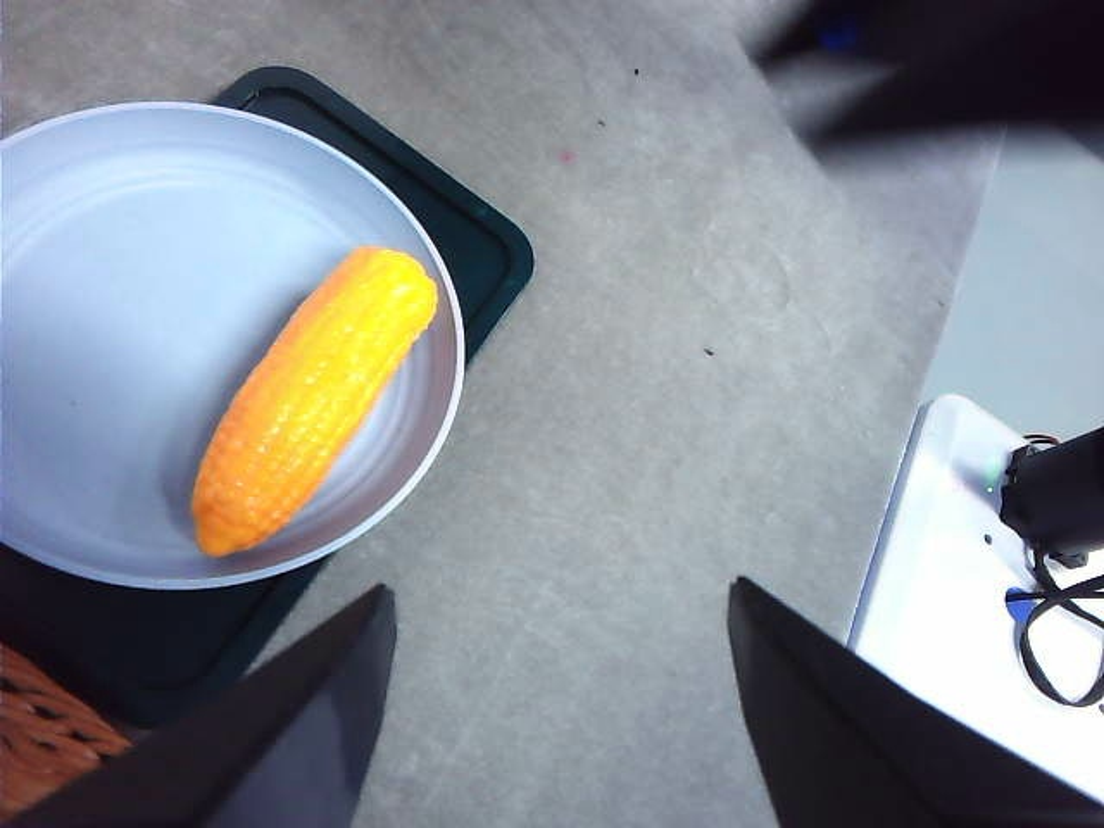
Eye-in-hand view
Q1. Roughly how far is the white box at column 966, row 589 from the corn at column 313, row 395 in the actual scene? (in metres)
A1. 0.356 m

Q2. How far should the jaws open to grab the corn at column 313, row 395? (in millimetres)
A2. 43 mm

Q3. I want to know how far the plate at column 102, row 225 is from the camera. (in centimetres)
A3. 32.5 cm

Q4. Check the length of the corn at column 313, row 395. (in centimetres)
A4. 13.6 cm

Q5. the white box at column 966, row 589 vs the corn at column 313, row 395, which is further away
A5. The white box

